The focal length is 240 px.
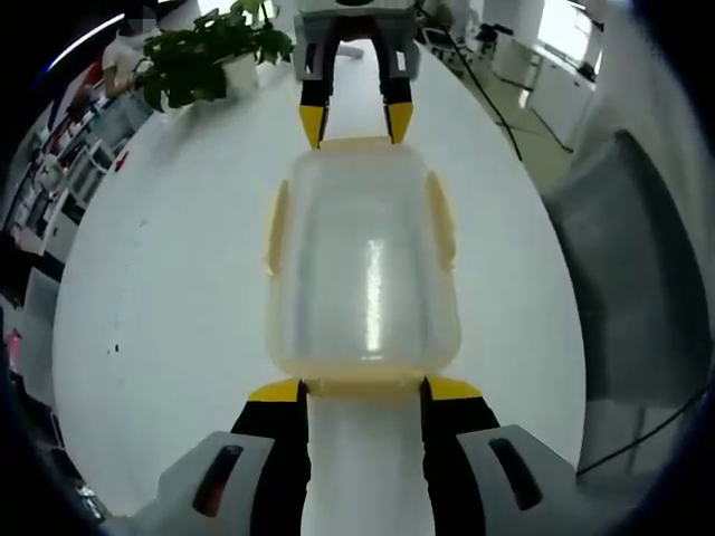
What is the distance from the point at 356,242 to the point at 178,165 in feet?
1.293

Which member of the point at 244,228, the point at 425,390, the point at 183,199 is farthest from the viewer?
the point at 183,199

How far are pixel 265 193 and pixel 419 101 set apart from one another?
314 mm

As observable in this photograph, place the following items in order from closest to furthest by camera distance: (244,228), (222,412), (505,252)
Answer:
(222,412)
(505,252)
(244,228)

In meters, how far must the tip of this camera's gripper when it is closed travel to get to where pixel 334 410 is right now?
0.076

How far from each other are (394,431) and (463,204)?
0.232m

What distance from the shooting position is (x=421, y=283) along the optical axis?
19.7cm

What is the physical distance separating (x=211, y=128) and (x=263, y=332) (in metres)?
0.442

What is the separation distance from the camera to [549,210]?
24.2 centimetres

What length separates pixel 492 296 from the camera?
0.197 meters

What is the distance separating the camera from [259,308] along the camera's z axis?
201 mm

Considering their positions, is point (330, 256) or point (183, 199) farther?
point (183, 199)

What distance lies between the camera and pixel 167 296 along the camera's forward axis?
0.208 m

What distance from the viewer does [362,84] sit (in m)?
0.375

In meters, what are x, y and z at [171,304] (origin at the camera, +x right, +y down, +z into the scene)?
(-0.220, 0.040, 0.204)

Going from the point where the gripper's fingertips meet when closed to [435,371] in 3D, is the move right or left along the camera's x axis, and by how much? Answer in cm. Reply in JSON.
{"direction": "right", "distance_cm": 5.9}

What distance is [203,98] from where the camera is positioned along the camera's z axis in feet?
1.098

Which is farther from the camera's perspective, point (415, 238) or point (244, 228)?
point (244, 228)

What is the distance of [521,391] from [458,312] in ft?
0.330

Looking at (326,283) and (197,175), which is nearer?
(326,283)

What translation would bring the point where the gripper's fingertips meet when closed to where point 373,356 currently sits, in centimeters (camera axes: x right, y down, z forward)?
(1.0, 1.3, 4.0)

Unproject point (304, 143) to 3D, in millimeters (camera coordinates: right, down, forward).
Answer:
(-83, -177, 292)

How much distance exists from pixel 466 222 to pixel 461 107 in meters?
0.277

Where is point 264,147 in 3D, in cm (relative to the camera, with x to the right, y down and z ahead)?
(-14.7, -18.1, 29.7)

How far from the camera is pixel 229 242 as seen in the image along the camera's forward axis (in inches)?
9.11

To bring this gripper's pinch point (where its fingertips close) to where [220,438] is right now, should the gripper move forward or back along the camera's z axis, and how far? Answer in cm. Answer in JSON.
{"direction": "back", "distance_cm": 7.7}

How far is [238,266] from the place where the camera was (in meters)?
0.219
